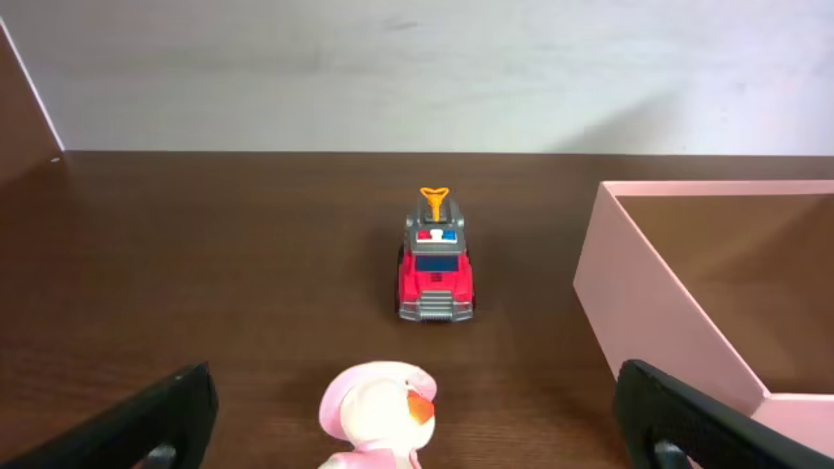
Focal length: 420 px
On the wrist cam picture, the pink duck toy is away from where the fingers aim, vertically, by 11.3 centimeters down.
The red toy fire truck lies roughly 23.0 centimeters from the fingertips.
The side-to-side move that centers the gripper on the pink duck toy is 2.1 centimeters to the left.
